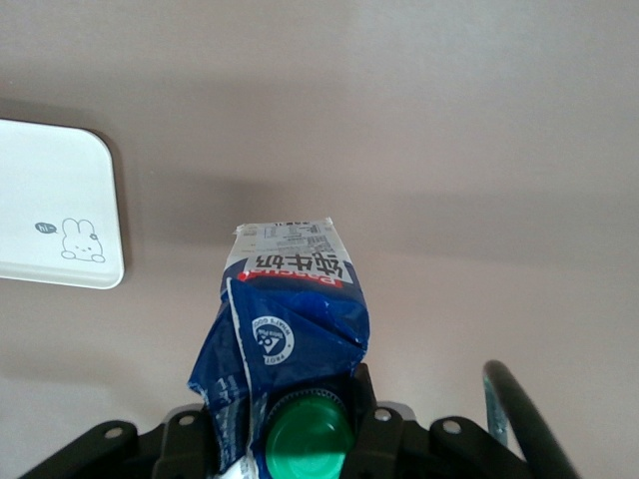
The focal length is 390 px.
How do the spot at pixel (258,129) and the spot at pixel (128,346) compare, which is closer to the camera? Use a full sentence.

In the comparison between the spot at pixel (258,129) and the spot at pixel (128,346), the closer to the camera is the spot at pixel (258,129).

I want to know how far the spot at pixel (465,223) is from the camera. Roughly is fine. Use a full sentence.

From the viewpoint of this photo, the spot at pixel (465,223) is 49 cm away.

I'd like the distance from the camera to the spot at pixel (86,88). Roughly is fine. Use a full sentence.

The distance between the lens and the spot at pixel (86,88) is 43 cm.

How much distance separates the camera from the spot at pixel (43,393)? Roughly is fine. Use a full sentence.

The camera sees the spot at pixel (43,393) at a depth of 65 cm.

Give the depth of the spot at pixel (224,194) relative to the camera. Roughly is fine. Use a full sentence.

The z-distance from the camera to the spot at pixel (224,194) is 48 cm.

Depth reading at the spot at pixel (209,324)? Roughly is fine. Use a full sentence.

The spot at pixel (209,324) is at a depth of 57 cm.

